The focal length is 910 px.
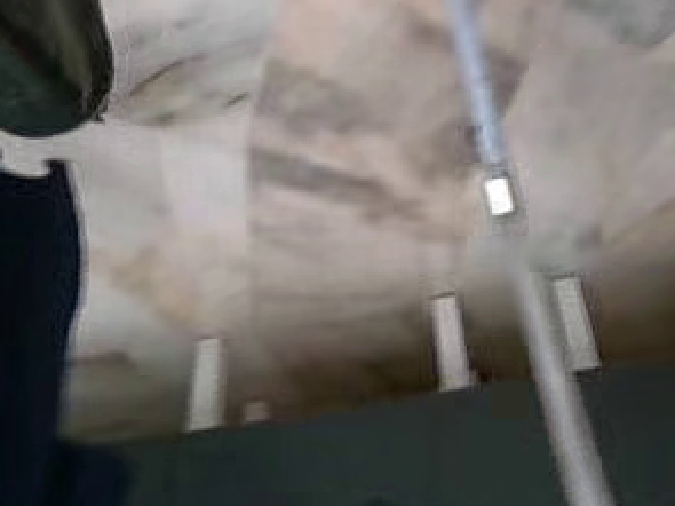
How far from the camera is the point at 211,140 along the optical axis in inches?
44.03

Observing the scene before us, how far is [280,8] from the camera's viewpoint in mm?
954

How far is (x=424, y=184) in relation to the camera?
1.188 m

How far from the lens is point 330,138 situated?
111.9 centimetres

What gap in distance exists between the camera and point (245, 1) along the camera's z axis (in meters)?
0.948

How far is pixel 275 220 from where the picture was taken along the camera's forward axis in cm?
124.4

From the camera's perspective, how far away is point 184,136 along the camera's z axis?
3.642 feet

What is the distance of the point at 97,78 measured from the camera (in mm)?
98

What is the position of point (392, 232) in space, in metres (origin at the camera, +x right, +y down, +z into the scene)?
(0.077, -0.031, 1.272)

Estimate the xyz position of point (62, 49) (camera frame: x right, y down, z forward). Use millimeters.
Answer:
(-27, -20, 87)

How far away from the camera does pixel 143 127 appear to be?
3.588 ft
